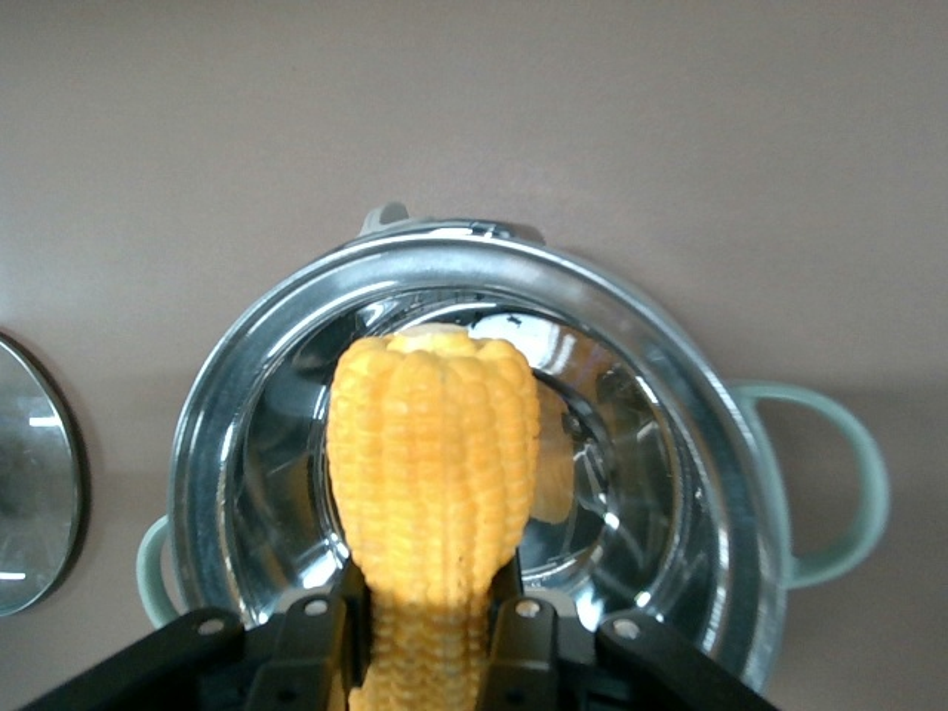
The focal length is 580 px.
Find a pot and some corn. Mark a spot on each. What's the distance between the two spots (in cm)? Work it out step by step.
Pot: at (673, 532), depth ~ 24.2 cm
Corn: at (433, 433), depth ~ 11.7 cm
Gap across the image ~ 10.9 cm
Depth gap = 24.2 - 11.7 = 12.5 cm
Straight-line distance = sqrt(gap across the image**2 + depth gap**2) = sqrt(10.9**2 + 12.5**2) = 16.6 cm
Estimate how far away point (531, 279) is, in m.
0.198
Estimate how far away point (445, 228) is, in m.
0.204
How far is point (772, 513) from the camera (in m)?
0.183
